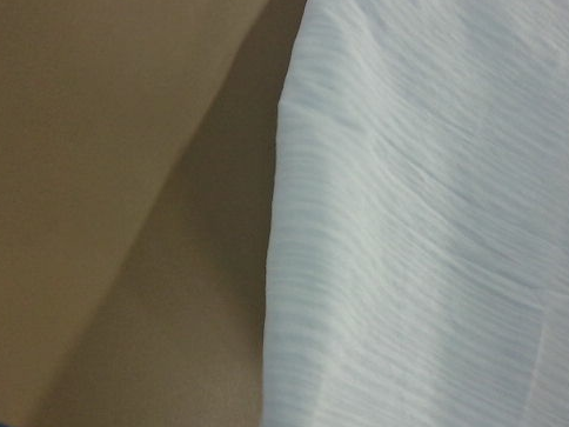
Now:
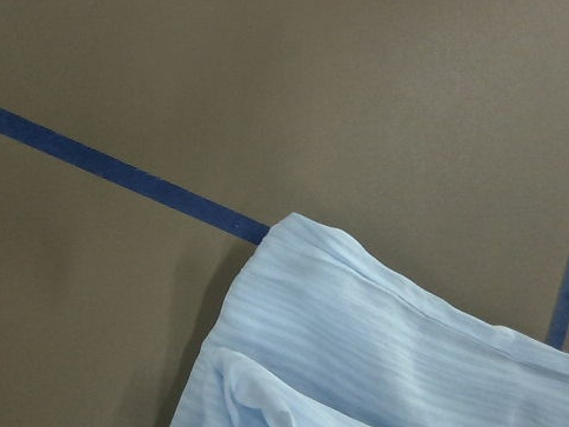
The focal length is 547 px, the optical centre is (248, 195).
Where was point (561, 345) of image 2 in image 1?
out of view
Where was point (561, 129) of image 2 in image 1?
out of view
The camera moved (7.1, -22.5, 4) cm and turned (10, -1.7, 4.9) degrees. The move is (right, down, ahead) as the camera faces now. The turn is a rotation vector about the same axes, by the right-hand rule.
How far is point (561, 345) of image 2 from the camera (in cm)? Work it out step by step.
Match in image 1: out of view, so can't triangulate
Depth by eye ≈ 26.6 cm
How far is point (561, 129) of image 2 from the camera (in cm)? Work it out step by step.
Match in image 1: out of view, so can't triangulate
Depth by eye ≈ 27.9 cm
